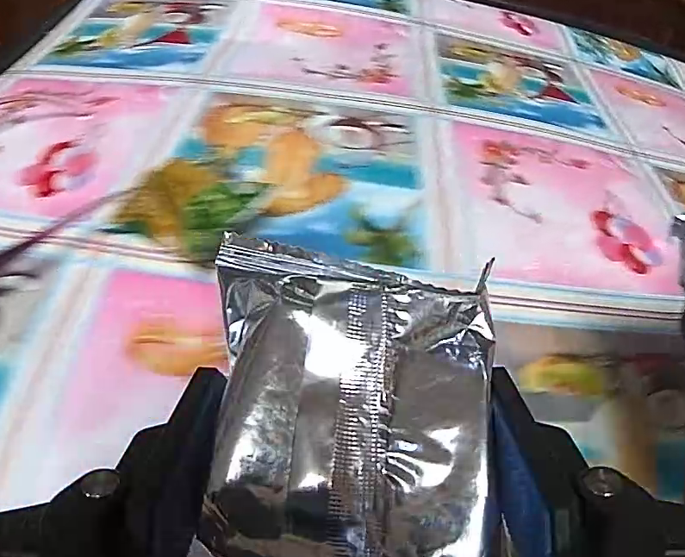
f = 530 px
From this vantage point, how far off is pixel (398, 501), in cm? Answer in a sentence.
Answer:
Along the camera's viewing axis, pixel (398, 501) is 8.8 cm out.
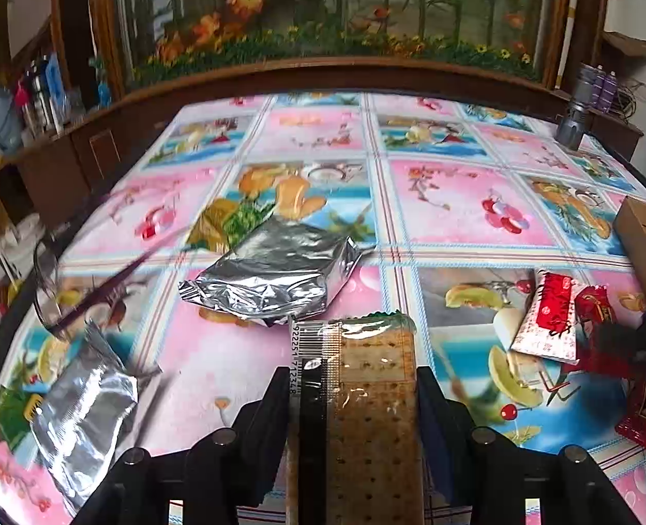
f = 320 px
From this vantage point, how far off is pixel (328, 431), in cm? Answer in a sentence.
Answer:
Along the camera's viewing axis, pixel (328, 431) is 9.6 cm out.
